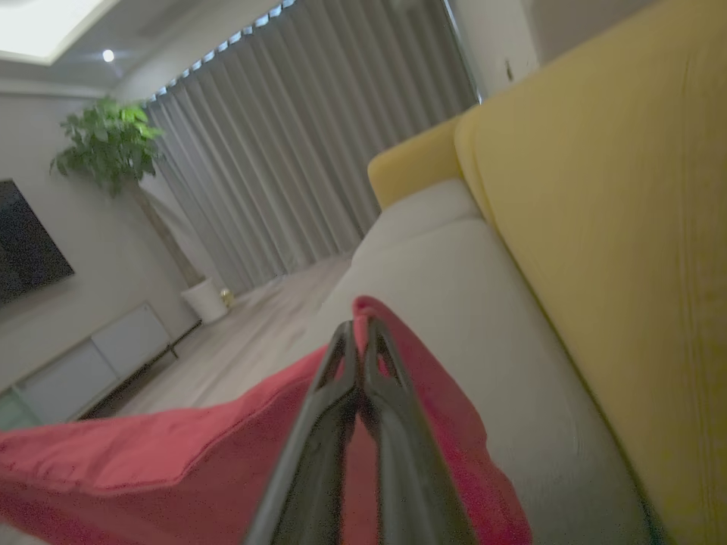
32 cm — is the sofa at (669, 226) closer than that to the camera? Return a boolean.
True
Ranking point (674, 478) and point (307, 299) by distance from the camera, which comes out farther?
Point (307, 299) sits farther back.
How far into the scene is point (622, 487), counting from the camera? Round it.
Estimated at 35 cm.
Tell me the distance between the camera and point (407, 310). Round it.
The camera is 75 cm from point (407, 310).
Work out how far point (410, 169) is from the camera's viewpoint. Round it.
253 cm from the camera.
How far away does point (477, 23) sit from the point where this was shot? Round it.
I'd say 214 cm.
If I'm looking through this camera, how far away is point (557, 206)? Round it.
Looks like 38 cm.
Can you estimate how far point (477, 23) is from the sofa at (669, 226)? Round it.
Somewhere around 239 cm.
